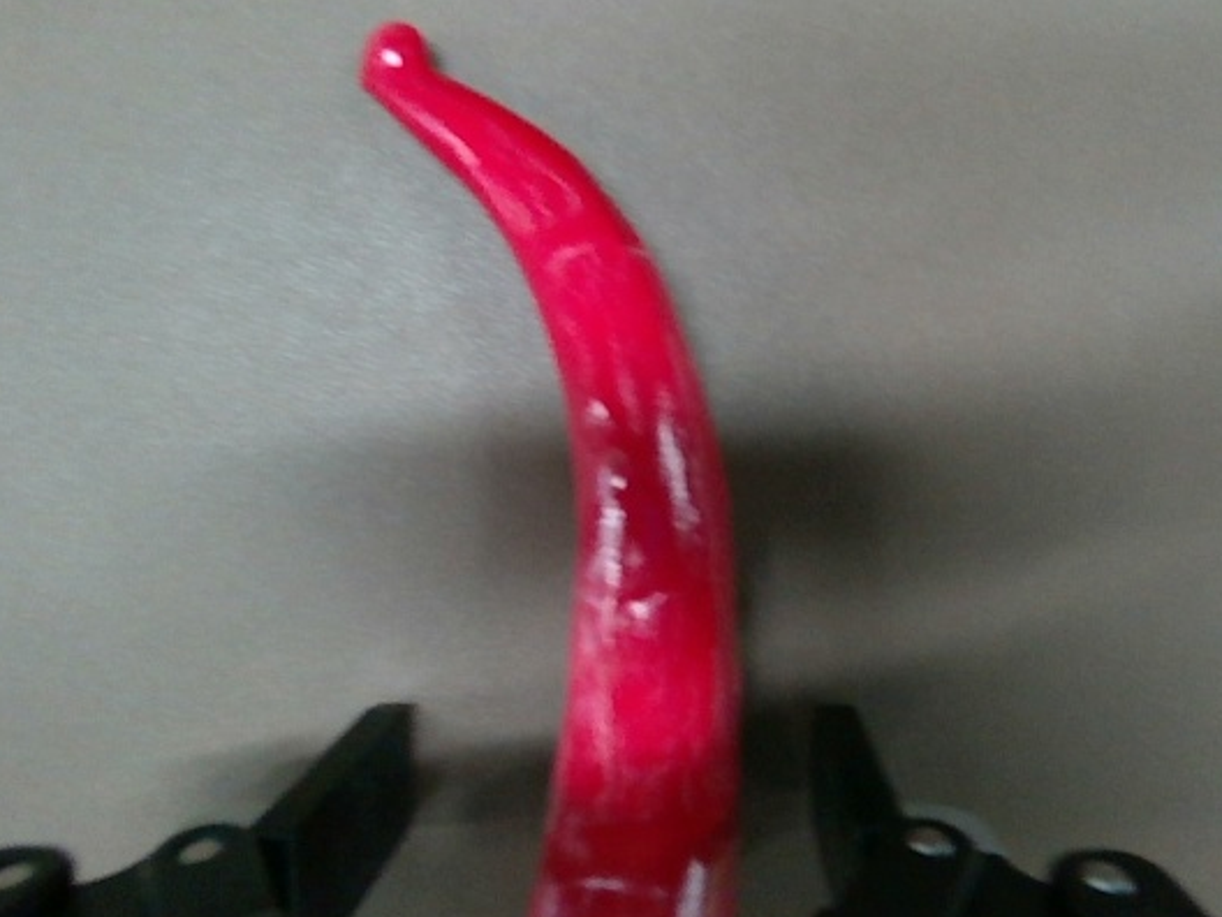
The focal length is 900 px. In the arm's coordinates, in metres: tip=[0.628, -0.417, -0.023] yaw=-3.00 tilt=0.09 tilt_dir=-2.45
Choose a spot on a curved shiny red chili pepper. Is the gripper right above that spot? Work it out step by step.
Curved shiny red chili pepper: pixel (642, 823)
Going straight down, the gripper lands at: (610, 738)
Error right in the image: about 0.005 m
Error up in the image: about 0.005 m, ignoring height (the point only appears below the landing spot because of the viewpoint)
Image right, in the arm's axes = (cos(yaw), sin(yaw)) = (cos(-3.00), sin(-3.00)) = (-0.990, -0.141)
Image up, in the arm's axes = (-sin(yaw), cos(yaw)) = (0.141, -0.990)
Move = error right * image right + error up * image up = 0.005 * (-0.990, -0.141) + 0.005 * (0.141, -0.990) = (-0.004, -0.006) m
Goal = tip + move = (0.628, -0.417) + (-0.004, -0.006) = (0.624, -0.423) m
Length of the move = sqrt((-0.004)^2 + (-0.006)^2) = 0.007 m
Lined up (within 0.02 m)? 0.007 < 0.02, so yes
